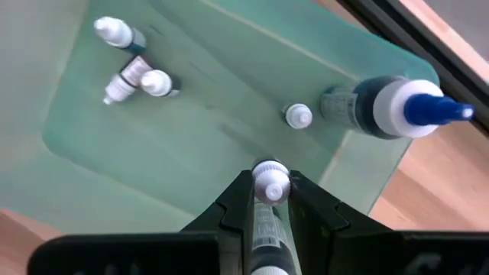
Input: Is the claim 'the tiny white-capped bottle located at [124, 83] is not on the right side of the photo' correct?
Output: yes
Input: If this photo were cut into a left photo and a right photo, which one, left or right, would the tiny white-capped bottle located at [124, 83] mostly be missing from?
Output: right
